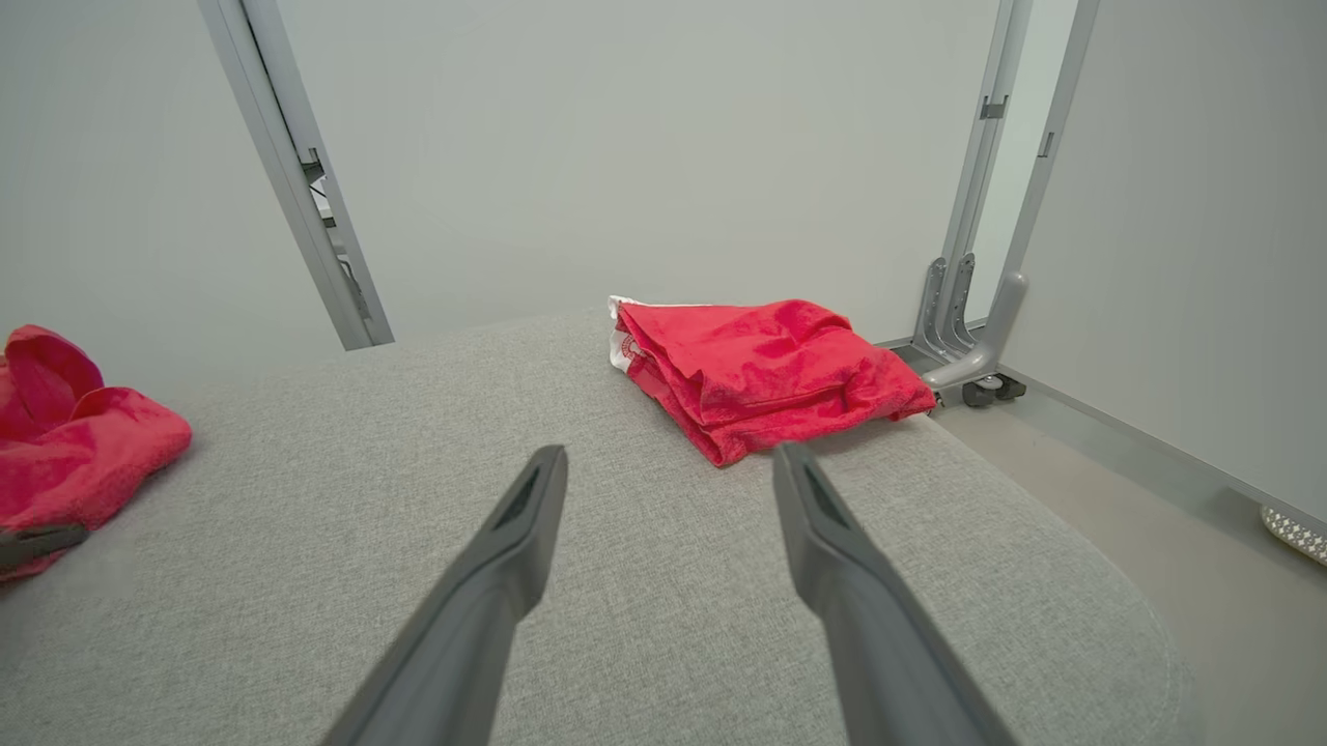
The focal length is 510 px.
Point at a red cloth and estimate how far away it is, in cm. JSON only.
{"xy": [762, 374], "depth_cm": 29.7}
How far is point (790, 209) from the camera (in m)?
0.795
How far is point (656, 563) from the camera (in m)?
0.238
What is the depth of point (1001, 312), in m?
0.932
